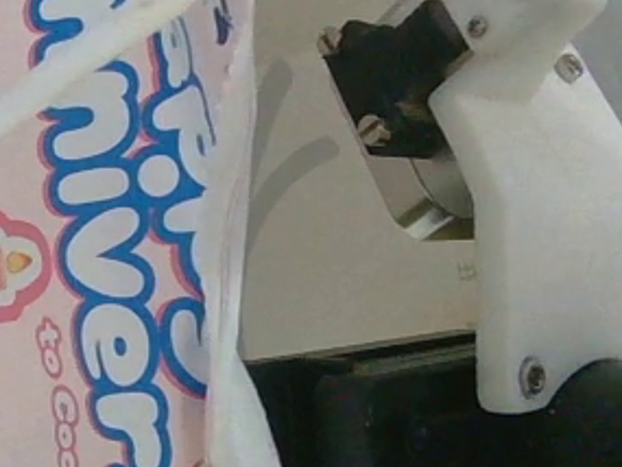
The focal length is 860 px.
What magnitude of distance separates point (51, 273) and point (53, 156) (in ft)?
0.06

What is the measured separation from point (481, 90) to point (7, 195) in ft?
0.26

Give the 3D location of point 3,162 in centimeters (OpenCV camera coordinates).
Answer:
(-5.0, -1.2, 13.5)

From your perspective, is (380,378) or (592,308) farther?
(592,308)

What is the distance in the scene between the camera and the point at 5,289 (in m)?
0.14

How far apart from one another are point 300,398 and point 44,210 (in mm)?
49

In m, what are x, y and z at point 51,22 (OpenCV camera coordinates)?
(-0.040, -0.033, 0.130)

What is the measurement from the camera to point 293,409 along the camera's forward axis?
13.0cm

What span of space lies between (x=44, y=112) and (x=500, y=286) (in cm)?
7.5

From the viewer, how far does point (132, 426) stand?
0.12 meters

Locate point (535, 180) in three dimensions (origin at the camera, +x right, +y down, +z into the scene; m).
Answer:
(0.036, -0.009, 0.146)

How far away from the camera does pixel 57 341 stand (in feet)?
0.42

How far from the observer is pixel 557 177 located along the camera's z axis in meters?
0.15

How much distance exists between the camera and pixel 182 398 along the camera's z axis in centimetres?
11.5

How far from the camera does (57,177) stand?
12.6 cm

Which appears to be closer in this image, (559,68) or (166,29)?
(166,29)

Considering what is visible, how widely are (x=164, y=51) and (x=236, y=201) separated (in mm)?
24

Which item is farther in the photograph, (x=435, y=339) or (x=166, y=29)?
(x=435, y=339)

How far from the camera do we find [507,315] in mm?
136

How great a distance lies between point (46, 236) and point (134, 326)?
0.072 ft

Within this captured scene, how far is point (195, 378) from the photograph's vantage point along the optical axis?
0.11 m
